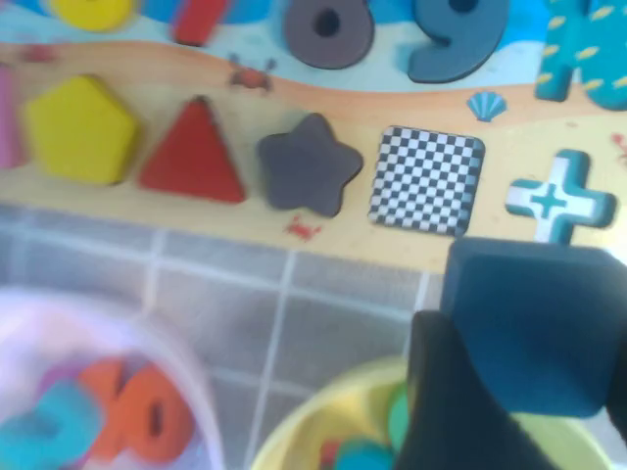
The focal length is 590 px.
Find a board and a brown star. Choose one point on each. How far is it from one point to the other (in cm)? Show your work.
Board: at (294, 97), depth ~ 20.1 cm
Brown star: at (310, 164), depth ~ 20.0 cm
Gap across the image ~ 2.3 cm
Depth gap = 20.1 - 20.0 = 0.1 cm
Straight-line distance = sqrt(gap across the image**2 + depth gap**2) = sqrt(2.3**2 + 0.1**2) = 2.3 cm
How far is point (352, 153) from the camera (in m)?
0.20
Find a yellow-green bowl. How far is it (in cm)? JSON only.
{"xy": [324, 416], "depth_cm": 22.1}
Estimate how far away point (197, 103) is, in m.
0.20
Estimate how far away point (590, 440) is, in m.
0.18
